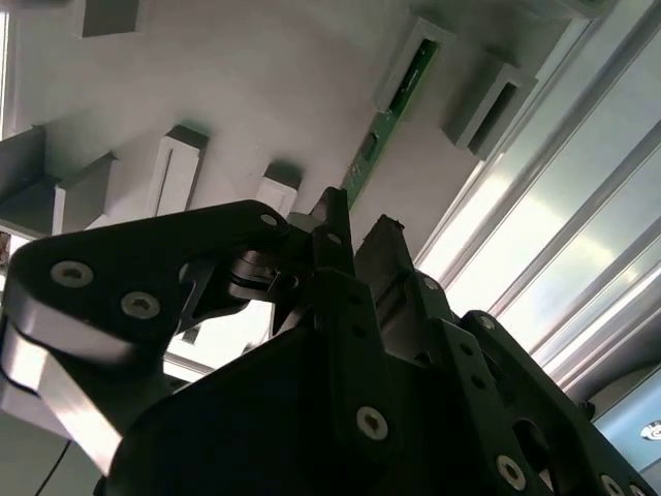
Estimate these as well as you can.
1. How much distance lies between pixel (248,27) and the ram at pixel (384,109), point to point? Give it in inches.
2.6 in.
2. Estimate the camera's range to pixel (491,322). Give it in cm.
12.3 cm.
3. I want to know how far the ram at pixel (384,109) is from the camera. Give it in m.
0.162 m.
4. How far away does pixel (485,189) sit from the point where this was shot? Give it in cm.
20.5 cm.
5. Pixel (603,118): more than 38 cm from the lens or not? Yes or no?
No.
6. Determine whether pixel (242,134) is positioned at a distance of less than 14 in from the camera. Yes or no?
Yes.
